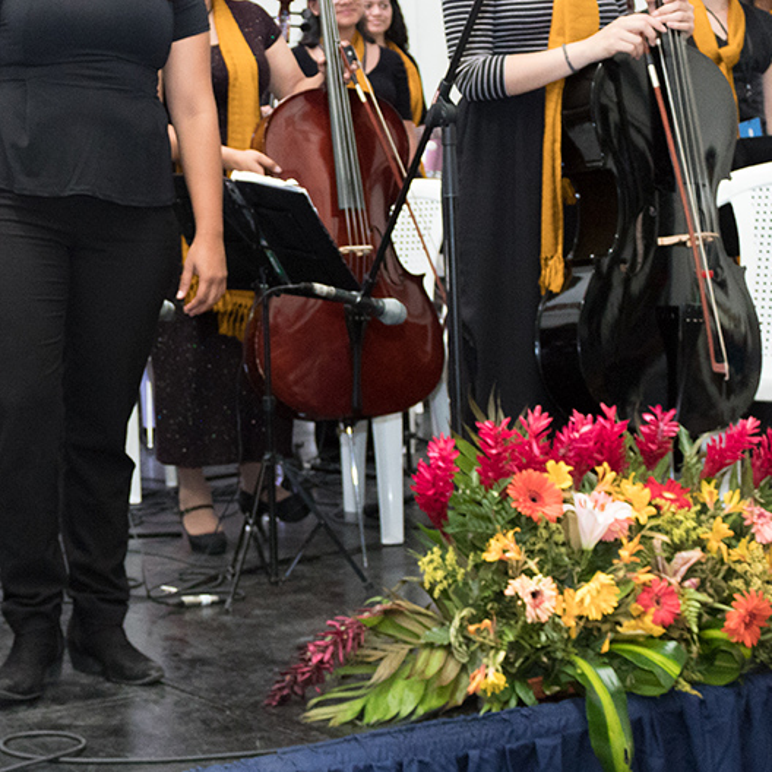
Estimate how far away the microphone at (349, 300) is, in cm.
236.3
